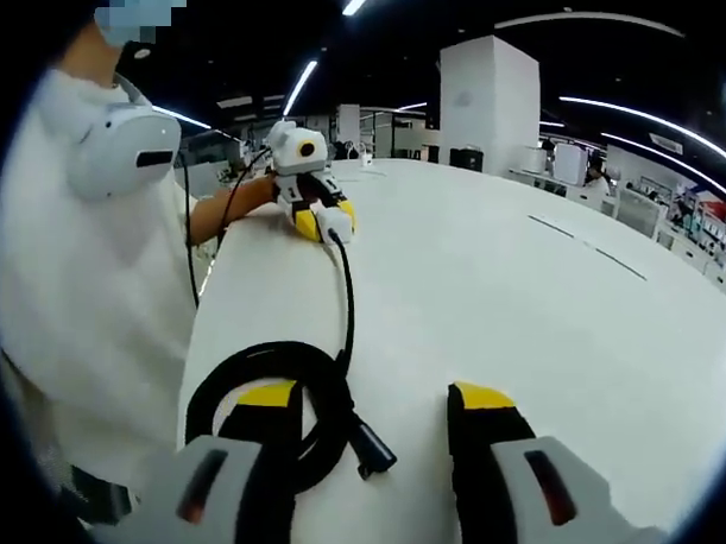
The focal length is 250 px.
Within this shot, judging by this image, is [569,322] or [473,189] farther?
[473,189]

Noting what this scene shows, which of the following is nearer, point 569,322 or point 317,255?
point 569,322

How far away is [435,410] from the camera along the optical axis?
0.369 ft

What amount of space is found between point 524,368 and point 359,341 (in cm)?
11.2

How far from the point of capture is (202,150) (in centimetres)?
479.8

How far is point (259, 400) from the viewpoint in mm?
84

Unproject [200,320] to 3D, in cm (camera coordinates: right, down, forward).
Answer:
(-14.0, 4.0, 18.0)

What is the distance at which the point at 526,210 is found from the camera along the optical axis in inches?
19.55

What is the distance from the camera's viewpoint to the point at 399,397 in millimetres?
122

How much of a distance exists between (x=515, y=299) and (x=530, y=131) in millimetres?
3471

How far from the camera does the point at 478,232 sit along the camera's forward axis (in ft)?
1.136

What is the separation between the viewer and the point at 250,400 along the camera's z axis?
0.083 m

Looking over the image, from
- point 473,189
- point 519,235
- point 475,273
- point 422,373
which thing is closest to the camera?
point 422,373

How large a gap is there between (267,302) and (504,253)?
0.274 m

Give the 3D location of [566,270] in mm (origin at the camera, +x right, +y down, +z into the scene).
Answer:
(255, -4, 240)

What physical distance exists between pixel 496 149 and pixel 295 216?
2.870 meters

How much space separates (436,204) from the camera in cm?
48.8

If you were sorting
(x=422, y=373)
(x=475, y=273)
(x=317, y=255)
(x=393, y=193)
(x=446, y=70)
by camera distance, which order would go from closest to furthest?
(x=422, y=373) → (x=475, y=273) → (x=317, y=255) → (x=393, y=193) → (x=446, y=70)

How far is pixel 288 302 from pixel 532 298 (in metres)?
0.220

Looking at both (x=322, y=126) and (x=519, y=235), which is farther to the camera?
(x=322, y=126)

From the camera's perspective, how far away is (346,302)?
202 mm

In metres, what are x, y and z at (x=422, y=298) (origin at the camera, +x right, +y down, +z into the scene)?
(0.049, 0.022, 0.203)

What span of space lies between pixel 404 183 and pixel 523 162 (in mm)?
2300
